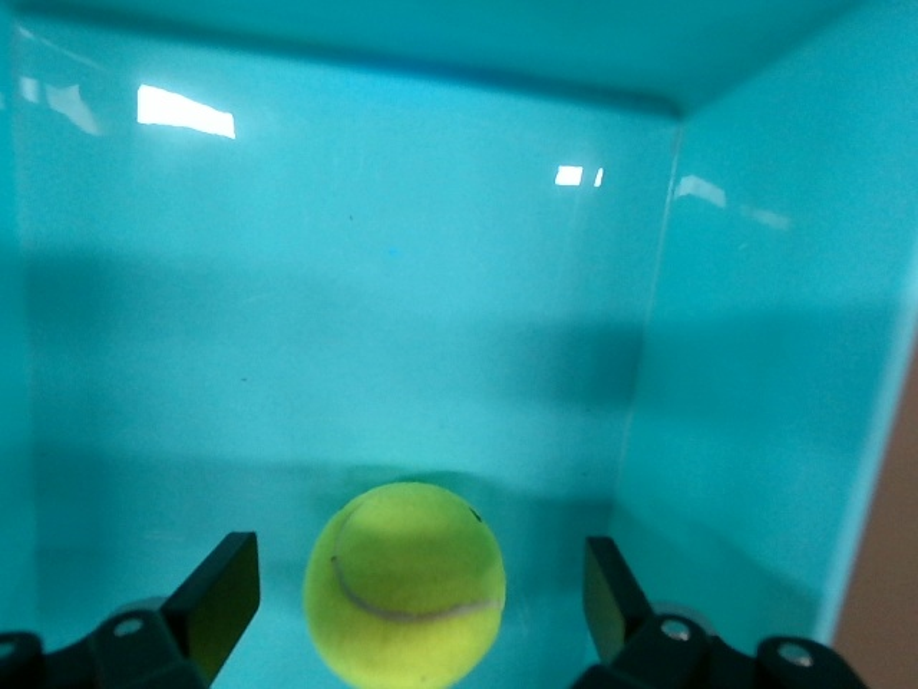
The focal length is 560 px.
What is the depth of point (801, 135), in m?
0.144
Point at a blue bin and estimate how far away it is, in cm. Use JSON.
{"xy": [746, 361], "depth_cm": 15.7}
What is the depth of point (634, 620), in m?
0.113
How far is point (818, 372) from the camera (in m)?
0.132
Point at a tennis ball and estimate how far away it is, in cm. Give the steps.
Location: (405, 582)
Edge pixels: (304, 585), (507, 585)
Size in the image = 507 - 304 = 203 px
True size ≈ 6.2 cm
Distance from the camera = focal length · true size / size in the image = 560 · 6.2 / 203 = 17.1 cm
